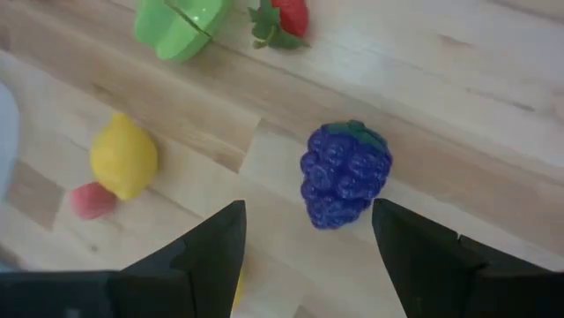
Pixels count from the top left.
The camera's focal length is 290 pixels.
Q1. Would pushing the yellow lemon to the left, as seen from the camera, move it toward the strawberry at pixel <284, 18>?
A1. no

Q2. Sorting the purple grapes at pixel <346, 173> and the yellow lemon by pixel x in descending order, which comes first, the purple grapes at pixel <346, 173> or the yellow lemon?
A2. the purple grapes

Q3. Sorting by position in the frame with the lowest in the image listed first, which of the yellow lemon or the strawberry at pixel <284, 18> comes first?
A3. the yellow lemon

Q4. Which of the yellow lemon or the strawberry at pixel <284, 18> leaves more empty space between itself and the bottom of the image?
A4. the strawberry

